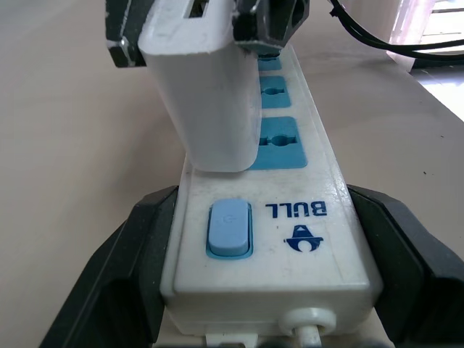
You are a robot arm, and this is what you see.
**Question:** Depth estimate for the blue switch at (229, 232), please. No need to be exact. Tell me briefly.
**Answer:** The depth of the blue switch at (229, 232) is 8 centimetres.

